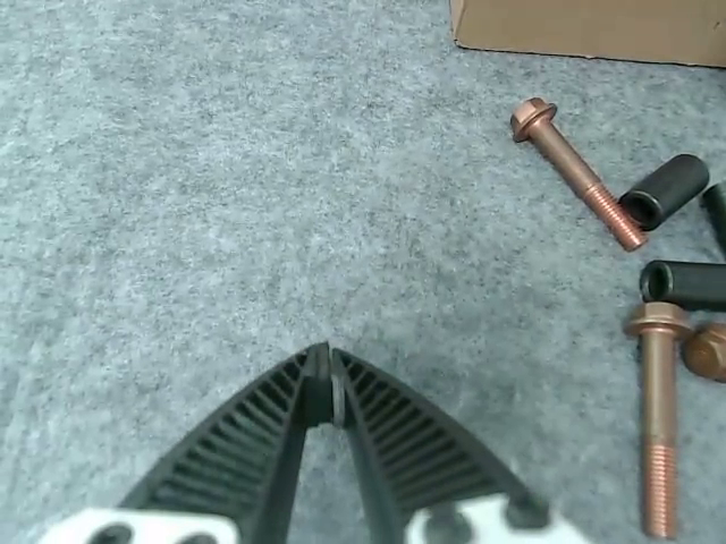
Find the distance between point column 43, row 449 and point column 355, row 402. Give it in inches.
4.3 in

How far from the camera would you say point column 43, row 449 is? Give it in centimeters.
15.5 cm

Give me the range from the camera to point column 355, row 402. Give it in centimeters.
10.6 cm

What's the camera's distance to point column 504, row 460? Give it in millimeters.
164 mm

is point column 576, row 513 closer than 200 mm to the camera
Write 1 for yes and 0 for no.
1

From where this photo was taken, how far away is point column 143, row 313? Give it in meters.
0.177 m

